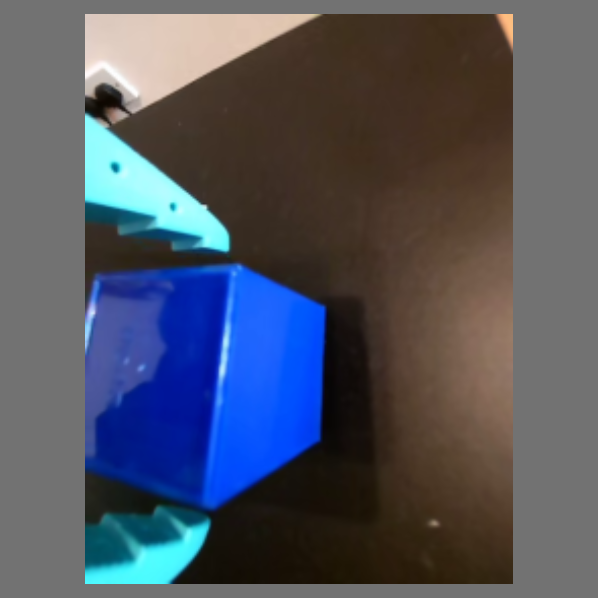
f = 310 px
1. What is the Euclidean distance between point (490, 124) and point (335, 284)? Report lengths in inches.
Point (490, 124) and point (335, 284) sit about 3.8 inches from each other.
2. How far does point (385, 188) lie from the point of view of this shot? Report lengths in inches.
From the lens, point (385, 188) is about 6.0 inches away.
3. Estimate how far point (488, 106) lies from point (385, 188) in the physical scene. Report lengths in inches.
The 3D distance between point (385, 188) and point (488, 106) comes to 2.1 inches.
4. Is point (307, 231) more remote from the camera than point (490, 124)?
Yes
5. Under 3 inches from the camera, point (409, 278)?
No
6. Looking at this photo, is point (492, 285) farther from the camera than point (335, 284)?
No
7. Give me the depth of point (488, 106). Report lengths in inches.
Measured from the camera, point (488, 106) is 5.3 inches away.
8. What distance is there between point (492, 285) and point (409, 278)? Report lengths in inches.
Measured in 3D, the distance from point (492, 285) to point (409, 278) is 1.2 inches.
